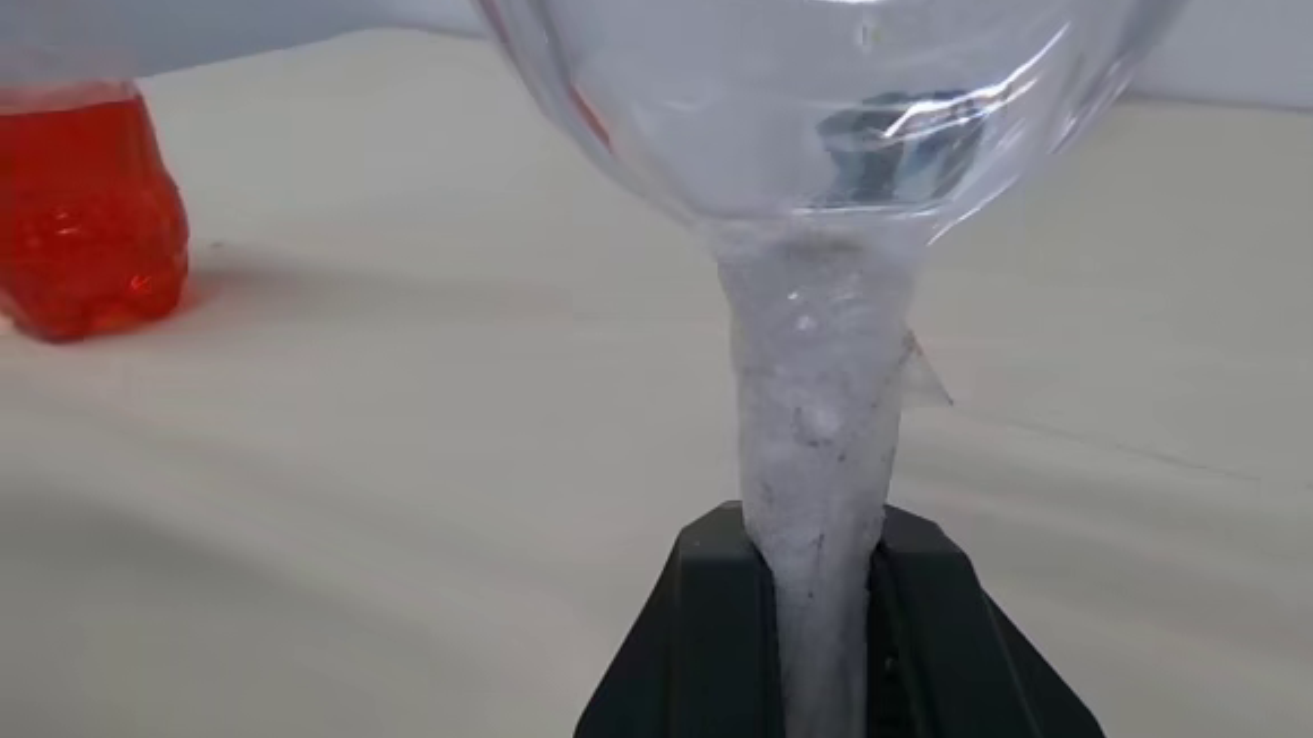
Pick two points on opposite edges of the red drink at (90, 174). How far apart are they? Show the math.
Actual size ≈ 8.5 cm
Edge pixels: (90, 82), (90, 336)
Apparent size = 336 − 82 = 254 px
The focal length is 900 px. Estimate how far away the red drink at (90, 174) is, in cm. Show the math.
Distance = focal length × actual size / apparent size = 900 × 8.5 / 254 = 30.1 cm
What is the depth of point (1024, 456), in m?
0.236
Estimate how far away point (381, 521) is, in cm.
22.2
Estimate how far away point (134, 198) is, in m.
0.298
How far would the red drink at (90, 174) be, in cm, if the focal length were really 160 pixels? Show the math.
Distance = focal length × actual size / apparent size = 160 × 8.5 / 254 = 5.4 cm
